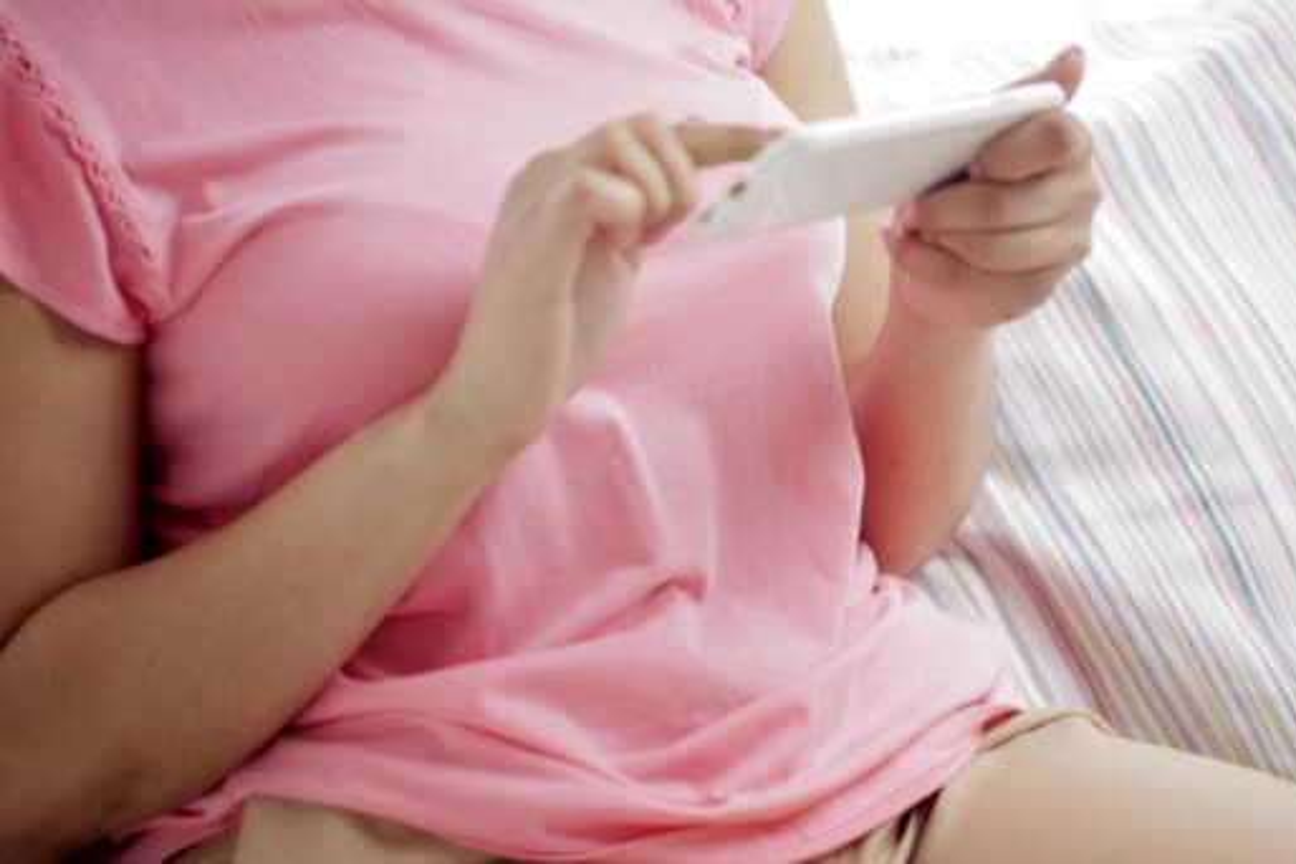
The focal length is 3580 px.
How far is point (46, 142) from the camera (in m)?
1.322
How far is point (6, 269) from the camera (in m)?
1.309
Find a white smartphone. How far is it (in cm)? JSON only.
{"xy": [867, 160], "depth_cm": 124.0}
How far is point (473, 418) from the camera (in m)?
1.312
